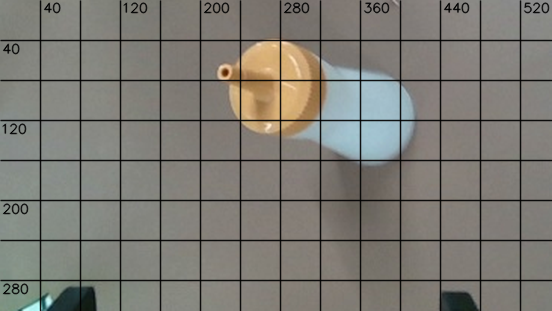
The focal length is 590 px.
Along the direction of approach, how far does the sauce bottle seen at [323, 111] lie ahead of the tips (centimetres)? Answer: 16.8 centimeters
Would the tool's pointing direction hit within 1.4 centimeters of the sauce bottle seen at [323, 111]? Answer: no
